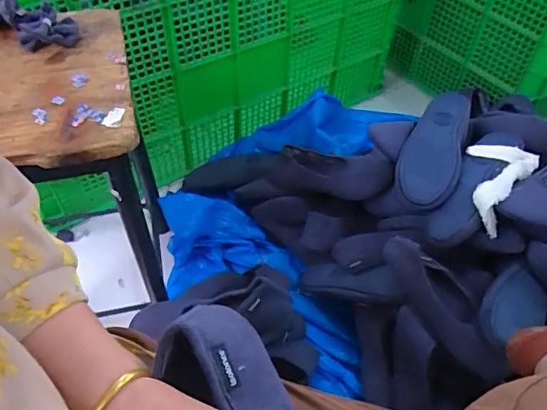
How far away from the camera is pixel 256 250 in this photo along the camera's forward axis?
3.373ft

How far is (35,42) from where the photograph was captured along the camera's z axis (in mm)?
611

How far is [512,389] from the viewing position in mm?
364

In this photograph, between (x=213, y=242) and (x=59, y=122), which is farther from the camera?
(x=213, y=242)

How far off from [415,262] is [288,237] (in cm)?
32.9

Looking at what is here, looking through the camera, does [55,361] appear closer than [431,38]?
Yes

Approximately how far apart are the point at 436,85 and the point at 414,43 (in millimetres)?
143

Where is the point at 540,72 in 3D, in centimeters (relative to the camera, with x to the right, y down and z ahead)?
(63.3, -31.4, 111.7)

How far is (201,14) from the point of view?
922 millimetres

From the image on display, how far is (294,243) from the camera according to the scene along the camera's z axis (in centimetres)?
101.8

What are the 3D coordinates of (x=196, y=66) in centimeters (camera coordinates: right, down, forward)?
(-16.4, -29.3, 99.6)

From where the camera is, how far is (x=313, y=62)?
1.208 meters

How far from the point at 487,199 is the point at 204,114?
0.655 metres

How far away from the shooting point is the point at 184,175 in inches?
46.96

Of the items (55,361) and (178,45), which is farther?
(178,45)

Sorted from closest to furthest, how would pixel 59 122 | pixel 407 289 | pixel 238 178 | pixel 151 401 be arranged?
pixel 151 401 → pixel 59 122 → pixel 407 289 → pixel 238 178

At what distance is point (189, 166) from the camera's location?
4.028ft

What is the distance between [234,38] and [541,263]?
731 mm

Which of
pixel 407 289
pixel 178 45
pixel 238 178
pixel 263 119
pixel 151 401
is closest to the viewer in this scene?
pixel 151 401

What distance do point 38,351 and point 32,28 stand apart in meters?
0.494

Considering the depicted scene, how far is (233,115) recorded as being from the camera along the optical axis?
1160 mm

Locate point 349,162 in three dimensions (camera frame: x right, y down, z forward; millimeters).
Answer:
(155, -87, 964)

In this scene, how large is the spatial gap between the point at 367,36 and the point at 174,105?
57.0 centimetres
